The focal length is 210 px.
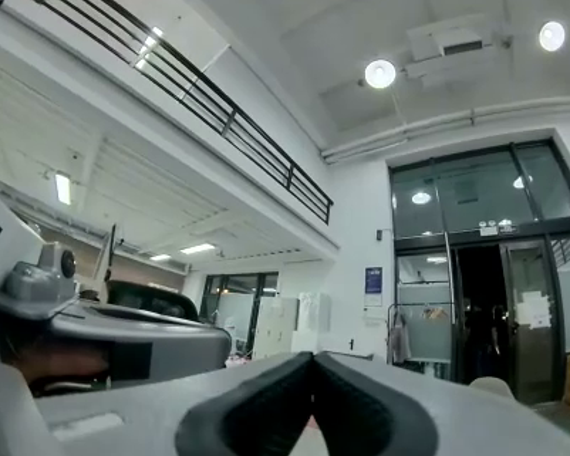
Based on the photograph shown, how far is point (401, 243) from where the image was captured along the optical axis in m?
3.72

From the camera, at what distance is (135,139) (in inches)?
70.03

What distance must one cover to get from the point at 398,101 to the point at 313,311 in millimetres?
4989

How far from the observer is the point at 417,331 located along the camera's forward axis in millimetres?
2908

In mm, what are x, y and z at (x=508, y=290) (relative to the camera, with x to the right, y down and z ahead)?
(3529, 927, 2257)

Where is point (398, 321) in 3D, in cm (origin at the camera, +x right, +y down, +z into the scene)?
(179.3, 148.3, 291.0)

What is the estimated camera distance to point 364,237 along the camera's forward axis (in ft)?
13.06

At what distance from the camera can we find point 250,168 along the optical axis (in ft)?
8.68

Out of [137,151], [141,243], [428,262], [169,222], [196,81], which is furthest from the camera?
[141,243]

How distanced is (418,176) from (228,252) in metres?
4.91

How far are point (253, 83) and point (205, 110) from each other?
4.802 ft

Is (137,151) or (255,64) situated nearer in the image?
(137,151)

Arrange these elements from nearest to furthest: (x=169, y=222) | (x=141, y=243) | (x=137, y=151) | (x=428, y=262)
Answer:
(x=137, y=151) < (x=428, y=262) < (x=169, y=222) < (x=141, y=243)

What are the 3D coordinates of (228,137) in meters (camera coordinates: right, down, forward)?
(-0.801, -1.268, 2.897)

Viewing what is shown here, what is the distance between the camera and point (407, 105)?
4255 mm

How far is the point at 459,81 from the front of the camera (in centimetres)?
328.7

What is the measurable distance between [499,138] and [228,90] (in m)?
5.18

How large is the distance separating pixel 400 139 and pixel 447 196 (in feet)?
5.06

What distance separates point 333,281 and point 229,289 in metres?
3.32

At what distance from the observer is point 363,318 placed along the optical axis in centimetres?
332.2

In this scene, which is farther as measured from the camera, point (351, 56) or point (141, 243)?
point (141, 243)

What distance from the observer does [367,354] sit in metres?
3.00

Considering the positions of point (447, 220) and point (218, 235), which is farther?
point (218, 235)
